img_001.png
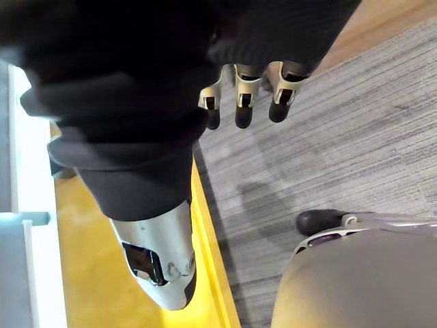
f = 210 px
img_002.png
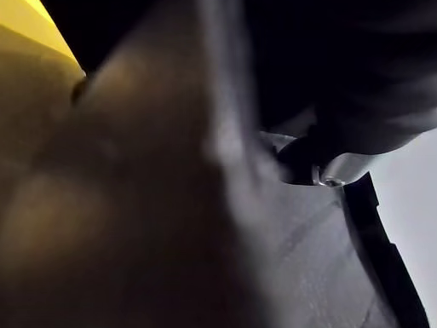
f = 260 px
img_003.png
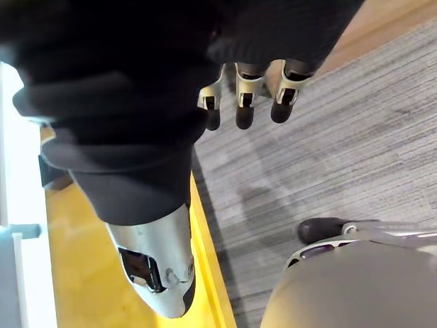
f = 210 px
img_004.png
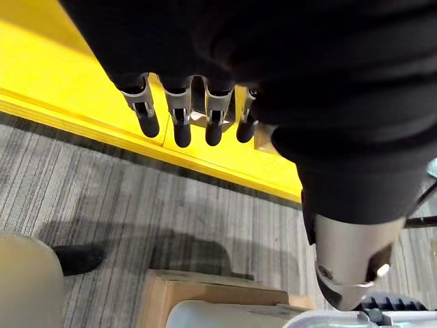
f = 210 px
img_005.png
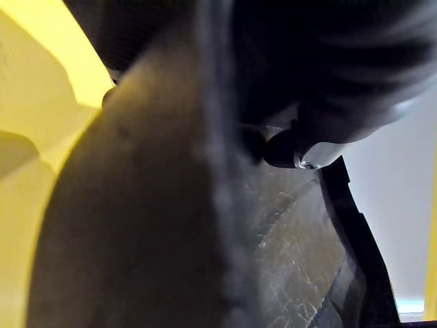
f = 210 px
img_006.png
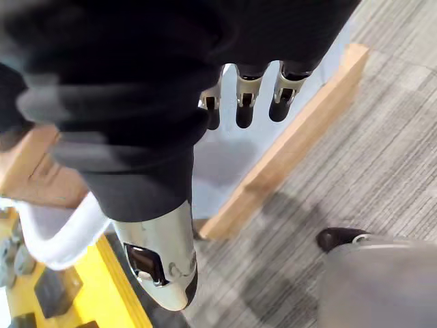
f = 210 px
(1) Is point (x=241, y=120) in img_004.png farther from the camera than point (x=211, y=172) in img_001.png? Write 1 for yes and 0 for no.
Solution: 0
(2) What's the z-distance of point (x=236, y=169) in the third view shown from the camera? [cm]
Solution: 65.5 centimeters
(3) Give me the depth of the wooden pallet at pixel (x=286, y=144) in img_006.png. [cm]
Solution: 45.7 centimeters
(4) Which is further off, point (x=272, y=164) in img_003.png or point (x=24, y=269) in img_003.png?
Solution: point (x=24, y=269) in img_003.png
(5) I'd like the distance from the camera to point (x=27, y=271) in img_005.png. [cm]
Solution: 6.0 centimeters
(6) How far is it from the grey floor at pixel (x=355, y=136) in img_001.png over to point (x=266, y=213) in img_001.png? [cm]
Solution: 30.4 centimeters
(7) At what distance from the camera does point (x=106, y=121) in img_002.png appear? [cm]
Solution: 8.4 centimeters
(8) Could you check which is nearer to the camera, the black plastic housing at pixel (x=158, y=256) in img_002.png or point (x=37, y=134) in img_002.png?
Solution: the black plastic housing at pixel (x=158, y=256) in img_002.png
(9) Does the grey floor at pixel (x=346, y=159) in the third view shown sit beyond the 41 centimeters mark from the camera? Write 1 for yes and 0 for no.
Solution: 1
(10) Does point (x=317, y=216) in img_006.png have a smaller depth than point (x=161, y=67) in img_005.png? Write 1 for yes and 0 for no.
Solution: 0
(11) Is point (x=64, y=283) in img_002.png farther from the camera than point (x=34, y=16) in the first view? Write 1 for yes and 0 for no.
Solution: 1
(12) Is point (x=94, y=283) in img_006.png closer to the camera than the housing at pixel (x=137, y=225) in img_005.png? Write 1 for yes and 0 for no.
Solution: 0
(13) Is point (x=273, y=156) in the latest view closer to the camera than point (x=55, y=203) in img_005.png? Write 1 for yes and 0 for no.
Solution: 0
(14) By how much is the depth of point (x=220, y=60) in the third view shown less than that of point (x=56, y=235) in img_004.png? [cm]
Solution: 40.2 centimeters
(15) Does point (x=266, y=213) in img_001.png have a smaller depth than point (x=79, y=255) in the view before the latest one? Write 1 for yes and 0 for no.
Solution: 0
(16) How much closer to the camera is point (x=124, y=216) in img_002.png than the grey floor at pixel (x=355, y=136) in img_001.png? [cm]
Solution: 46.8 centimeters
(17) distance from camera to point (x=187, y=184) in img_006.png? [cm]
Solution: 6.5 centimeters
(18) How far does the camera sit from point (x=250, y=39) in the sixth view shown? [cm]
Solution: 6.5 centimeters
